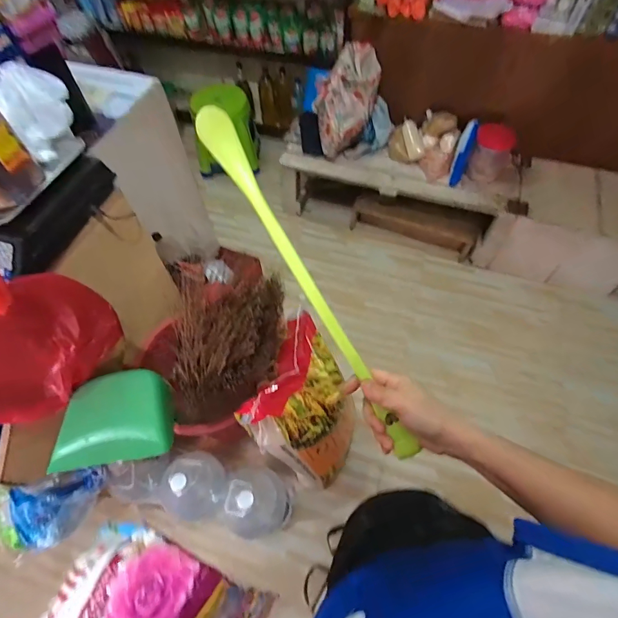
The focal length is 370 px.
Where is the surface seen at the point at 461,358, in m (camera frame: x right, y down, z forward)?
(0.650, 0.210, 1.569)

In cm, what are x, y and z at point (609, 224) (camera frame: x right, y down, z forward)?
(112.1, -31.7, 137.5)

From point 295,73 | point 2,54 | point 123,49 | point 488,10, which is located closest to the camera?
point 2,54

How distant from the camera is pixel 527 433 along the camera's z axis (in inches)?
56.52

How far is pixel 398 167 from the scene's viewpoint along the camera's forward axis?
5.081ft

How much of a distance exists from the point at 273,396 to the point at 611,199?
145.7 cm

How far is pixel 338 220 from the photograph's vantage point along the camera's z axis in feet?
5.922

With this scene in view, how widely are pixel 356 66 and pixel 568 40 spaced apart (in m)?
0.726

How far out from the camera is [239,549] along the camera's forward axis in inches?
44.92

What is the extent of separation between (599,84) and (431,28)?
0.653 m

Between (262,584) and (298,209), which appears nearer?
(262,584)

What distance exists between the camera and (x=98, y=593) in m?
0.249

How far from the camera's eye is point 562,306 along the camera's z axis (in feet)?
5.254

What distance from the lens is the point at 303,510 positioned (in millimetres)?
1210

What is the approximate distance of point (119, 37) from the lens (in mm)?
2022

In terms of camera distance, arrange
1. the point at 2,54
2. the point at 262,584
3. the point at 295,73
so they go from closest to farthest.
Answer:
the point at 2,54
the point at 262,584
the point at 295,73

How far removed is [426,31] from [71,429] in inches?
66.58

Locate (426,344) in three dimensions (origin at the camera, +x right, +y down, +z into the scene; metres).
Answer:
(0.512, 0.154, 1.611)

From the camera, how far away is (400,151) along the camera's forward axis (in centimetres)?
153.9

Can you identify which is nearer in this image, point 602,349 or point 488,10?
point 488,10

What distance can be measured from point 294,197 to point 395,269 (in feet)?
1.972

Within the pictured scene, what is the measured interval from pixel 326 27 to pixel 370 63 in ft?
1.438

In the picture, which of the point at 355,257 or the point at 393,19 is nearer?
the point at 393,19
